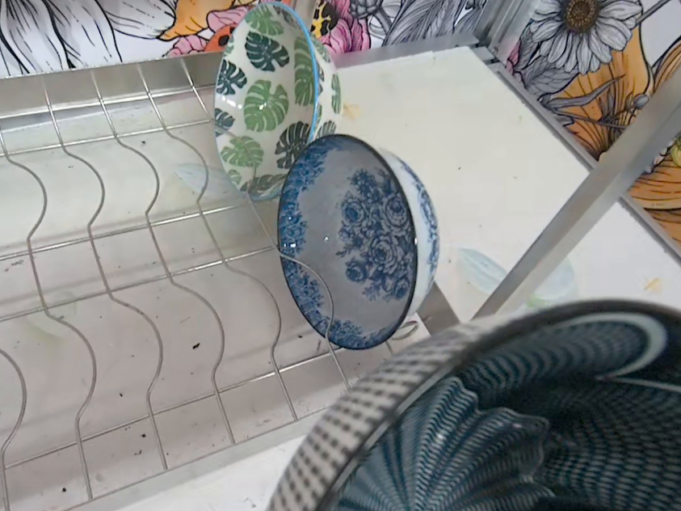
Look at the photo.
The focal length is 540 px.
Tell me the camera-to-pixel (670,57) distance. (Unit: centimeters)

~60.6 cm

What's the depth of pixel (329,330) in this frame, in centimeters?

~33.9 cm

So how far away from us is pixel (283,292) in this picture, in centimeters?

~39.9 cm

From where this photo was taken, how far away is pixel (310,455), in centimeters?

~8.0 cm

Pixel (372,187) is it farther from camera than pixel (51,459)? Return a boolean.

true

